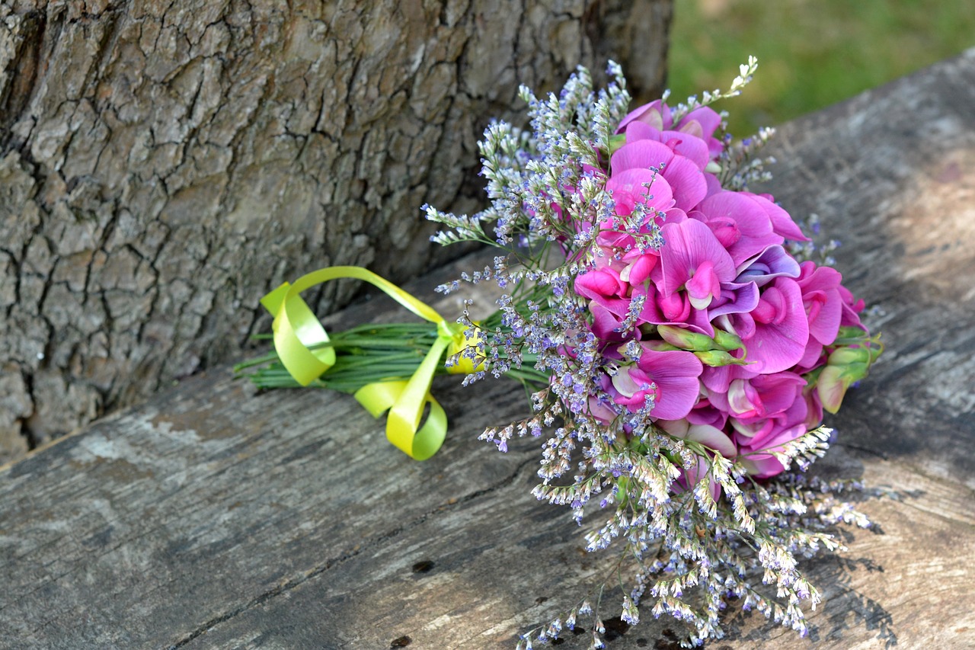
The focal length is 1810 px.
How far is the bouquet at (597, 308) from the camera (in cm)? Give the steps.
Opposite edges: (240, 364), (873, 364)
True span ≈ 22.5 cm
Span in the image = 873 - 240 = 633 px
Depth = focal length * true span / span in the image = 1810 * 22.5 / 633 = 64.3 cm
